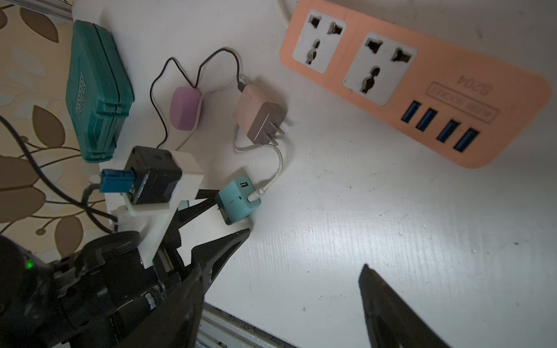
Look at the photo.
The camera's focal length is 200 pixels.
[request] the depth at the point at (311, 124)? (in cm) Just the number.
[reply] 19.4
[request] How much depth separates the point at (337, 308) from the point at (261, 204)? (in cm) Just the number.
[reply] 4.0
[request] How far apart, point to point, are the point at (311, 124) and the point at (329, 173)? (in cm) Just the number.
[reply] 4.6
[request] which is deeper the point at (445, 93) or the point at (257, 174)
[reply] point at (257, 174)
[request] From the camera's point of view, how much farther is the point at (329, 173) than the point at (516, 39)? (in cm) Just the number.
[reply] 7.5
